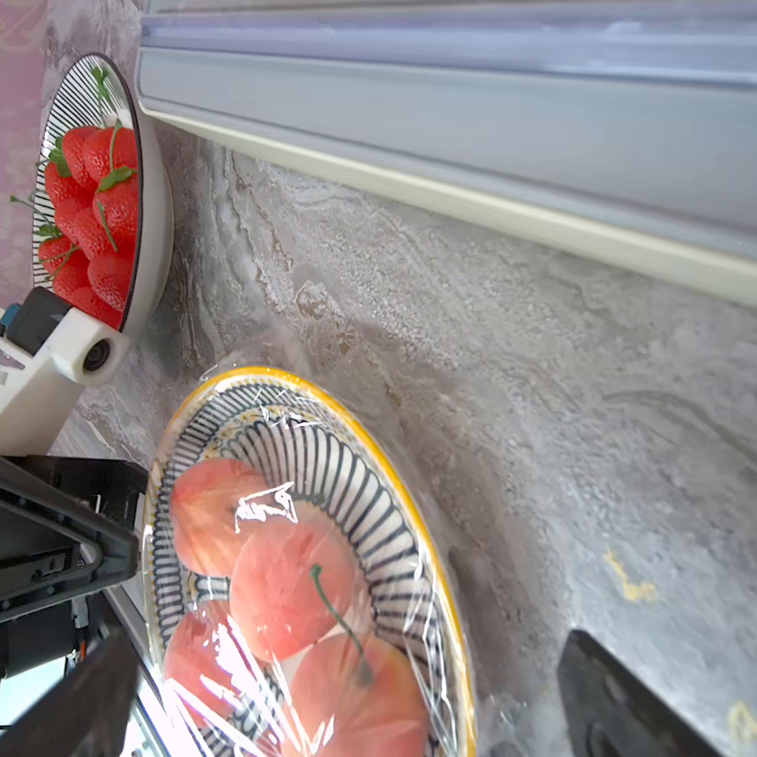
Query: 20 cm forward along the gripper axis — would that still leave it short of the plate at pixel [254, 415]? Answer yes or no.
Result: No.
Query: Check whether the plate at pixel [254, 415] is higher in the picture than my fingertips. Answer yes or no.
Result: Yes.
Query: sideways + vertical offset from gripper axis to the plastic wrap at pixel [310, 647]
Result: You'd move 1.2 cm to the left and 6.3 cm down.
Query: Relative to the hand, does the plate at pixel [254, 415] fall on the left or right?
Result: Left, judging by the image.
